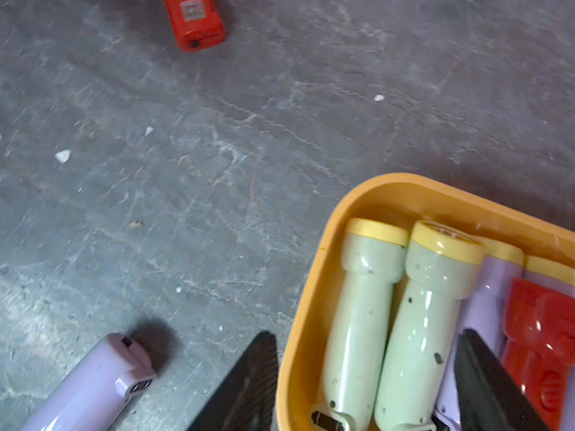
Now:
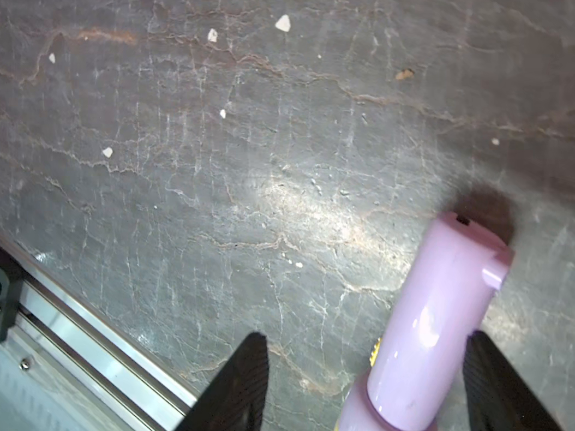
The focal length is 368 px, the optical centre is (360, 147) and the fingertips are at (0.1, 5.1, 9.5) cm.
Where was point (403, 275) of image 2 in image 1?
[60, 384]
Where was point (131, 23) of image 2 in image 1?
out of view
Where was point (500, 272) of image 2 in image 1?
[130, 383]
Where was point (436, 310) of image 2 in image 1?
[67, 418]
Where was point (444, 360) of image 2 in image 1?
out of view
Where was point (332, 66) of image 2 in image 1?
[86, 200]
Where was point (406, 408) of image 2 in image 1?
out of view
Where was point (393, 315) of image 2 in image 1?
[28, 422]
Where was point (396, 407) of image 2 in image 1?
out of view
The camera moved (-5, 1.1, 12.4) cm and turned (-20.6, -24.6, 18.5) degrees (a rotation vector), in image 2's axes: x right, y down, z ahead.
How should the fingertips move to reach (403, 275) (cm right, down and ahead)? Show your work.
Match in image 1: (60, 384)
Lens distortion: small, but non-square pixels can throw off triangulation
Estimated depth: about 19.5 cm
Right of the camera: about 2.3 cm
Down from the camera: about 6.3 cm
From the fingertips = (right, down, depth) - fingertips = (2.3, 6.3, 19.5) - (0.1, 5.1, 9.5) = (2.2, 1.2, 10.0) cm
Would the fingertips close on that exact spot? no
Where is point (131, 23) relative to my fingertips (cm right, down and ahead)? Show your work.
Match in image 1: out of view, so can't triangulate
Estimated depth: about 23.9 cm
Right of the camera: about -14.9 cm
Down from the camera: about -7.5 cm
From the fingertips = (right, down, depth) - fingertips = (-14.9, -7.5, 23.9) - (0.1, 5.1, 9.5) = (-15.0, -12.6, 14.4) cm
Would the fingertips close on that exact spot? no
